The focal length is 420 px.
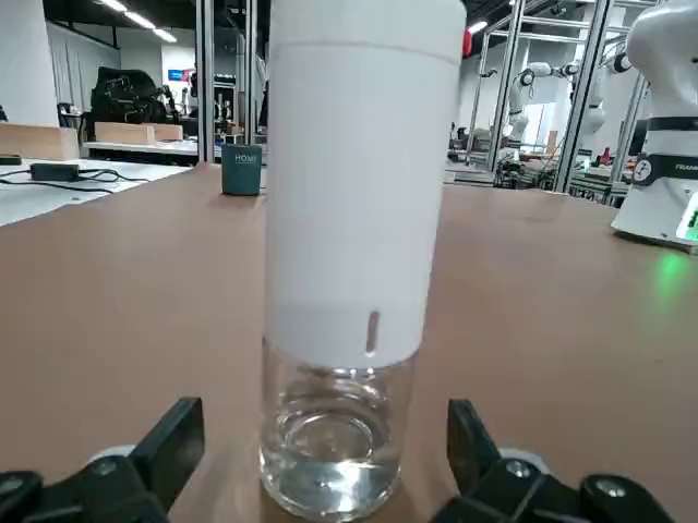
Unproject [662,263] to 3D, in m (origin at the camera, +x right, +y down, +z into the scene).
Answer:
(0.449, -0.006, 0.604)

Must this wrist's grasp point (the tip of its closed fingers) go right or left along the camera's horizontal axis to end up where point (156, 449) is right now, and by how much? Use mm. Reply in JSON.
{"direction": "left", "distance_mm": 42}

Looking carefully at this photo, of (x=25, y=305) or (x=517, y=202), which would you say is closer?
(x=25, y=305)

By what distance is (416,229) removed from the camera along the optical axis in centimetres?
13.4

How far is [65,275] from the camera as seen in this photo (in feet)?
1.261

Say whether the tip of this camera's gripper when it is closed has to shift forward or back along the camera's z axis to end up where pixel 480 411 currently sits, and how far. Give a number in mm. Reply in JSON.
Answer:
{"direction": "forward", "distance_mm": 84}

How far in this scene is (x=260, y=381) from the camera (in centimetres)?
25.1

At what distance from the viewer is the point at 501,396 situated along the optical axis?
0.839ft

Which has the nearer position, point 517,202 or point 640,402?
point 640,402

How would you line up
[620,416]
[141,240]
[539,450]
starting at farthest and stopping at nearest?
[141,240] > [620,416] > [539,450]

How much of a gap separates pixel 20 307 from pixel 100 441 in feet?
0.615

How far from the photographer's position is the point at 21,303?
0.324 m

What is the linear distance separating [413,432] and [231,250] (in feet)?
1.136

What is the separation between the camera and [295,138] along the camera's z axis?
0.124 metres

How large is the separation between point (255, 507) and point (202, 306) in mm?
204

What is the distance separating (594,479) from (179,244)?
49.5 cm

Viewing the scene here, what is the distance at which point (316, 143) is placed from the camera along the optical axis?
4.76 inches

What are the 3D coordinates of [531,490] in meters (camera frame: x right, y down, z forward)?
(0.038, 0.047, 0.088)

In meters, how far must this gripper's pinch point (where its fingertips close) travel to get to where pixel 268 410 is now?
0.025

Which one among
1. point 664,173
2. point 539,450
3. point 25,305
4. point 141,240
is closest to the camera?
point 539,450

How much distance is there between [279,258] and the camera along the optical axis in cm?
13.9

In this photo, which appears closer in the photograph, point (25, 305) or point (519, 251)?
point (25, 305)

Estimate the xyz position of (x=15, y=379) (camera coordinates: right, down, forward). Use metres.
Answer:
(-0.187, 0.063, 0.234)

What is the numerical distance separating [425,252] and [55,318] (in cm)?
29.3

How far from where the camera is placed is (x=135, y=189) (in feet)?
2.806

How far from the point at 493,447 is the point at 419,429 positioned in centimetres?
11.9

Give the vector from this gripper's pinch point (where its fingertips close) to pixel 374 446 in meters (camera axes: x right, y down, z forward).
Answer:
(0.017, 0.016, 0.001)
